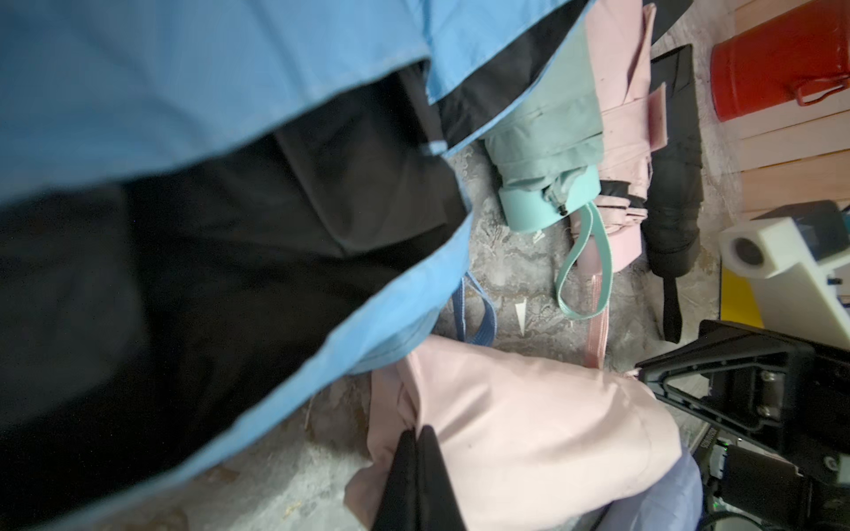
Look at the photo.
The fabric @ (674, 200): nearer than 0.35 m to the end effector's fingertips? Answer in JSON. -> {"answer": true}
